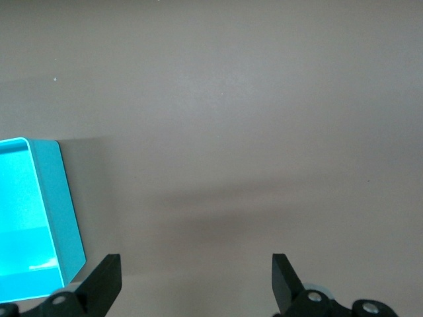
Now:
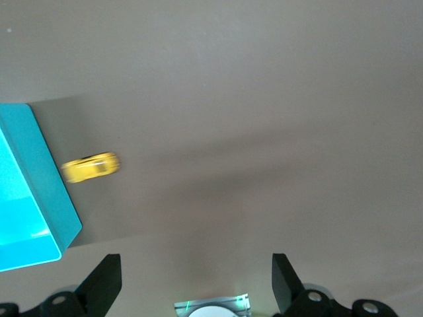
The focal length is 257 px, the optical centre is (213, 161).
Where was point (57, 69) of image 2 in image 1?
[89, 114]
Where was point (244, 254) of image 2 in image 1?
[243, 302]
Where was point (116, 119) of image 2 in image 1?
[135, 161]
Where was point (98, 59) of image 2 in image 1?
[126, 108]
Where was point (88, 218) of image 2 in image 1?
[93, 254]
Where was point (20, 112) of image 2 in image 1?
[50, 148]
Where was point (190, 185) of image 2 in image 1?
[196, 227]
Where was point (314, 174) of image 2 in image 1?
[314, 226]
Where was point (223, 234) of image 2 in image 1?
[224, 280]
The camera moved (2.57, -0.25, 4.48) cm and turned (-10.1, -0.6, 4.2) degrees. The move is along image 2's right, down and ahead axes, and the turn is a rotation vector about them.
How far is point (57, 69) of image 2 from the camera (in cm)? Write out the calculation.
In image 1: (89, 114)
Lens distortion: small
Without the rotation = (89, 114) rotated by (10.1, 0.6, -4.2) degrees = (82, 75)
Shift in x = 82 − 57 = 25 px
Pixels from centre = 82 − 213 = -131 px
Depth = (focal length × move right − pixels from centre × move ahead) ÷ shift = (257 × 2.57 − (-131) × 4.48) ÷ 25 = (660.49 − (-586.88)) ÷ 25 = 1247.37 ÷ 25 = 49.9 cm
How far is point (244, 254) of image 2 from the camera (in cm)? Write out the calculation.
In image 1: (243, 302)
Lens distortion: small
Without the rotation = (243, 302) rotated by (10.1, 0.6, -4.2) degrees = (251, 246)
Shift in y = 246 − 254 = -8 px, too small to triangulate
Depth by eye ≈ 60.1 cm
